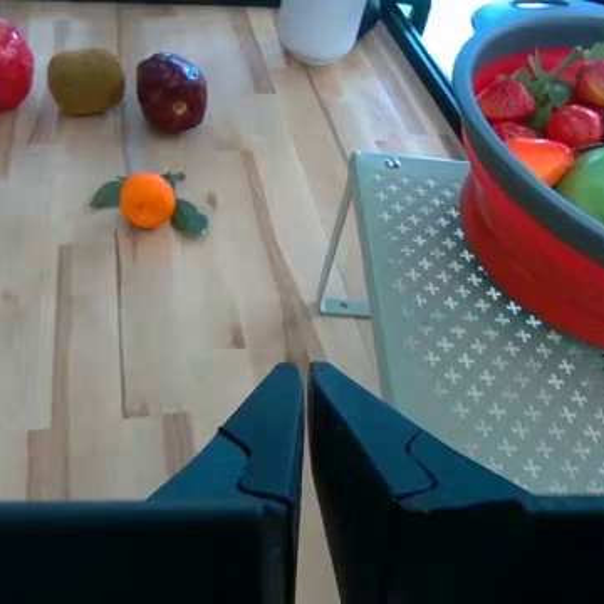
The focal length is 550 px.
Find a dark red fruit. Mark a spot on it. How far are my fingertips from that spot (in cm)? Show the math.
Where the fingertips would meet: at (315, 393), depth ≈ 10.9 cm
Dark red fruit: at (171, 84), depth ≈ 48.5 cm
Ahead = object depth − fingertip depth = 48.5 − 10.9 = 37.6 cm
Right of the fingertips ≈ -9.1 cm
Down from the fingertips ≈ -21.0 cm
Distance = √(ahead² + right² + down²) = √(37.6² + (-9.1)² + (-21.0)²) = 44.0 cm
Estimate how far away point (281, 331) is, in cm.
40.0
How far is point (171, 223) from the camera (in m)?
0.45
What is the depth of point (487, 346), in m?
0.24
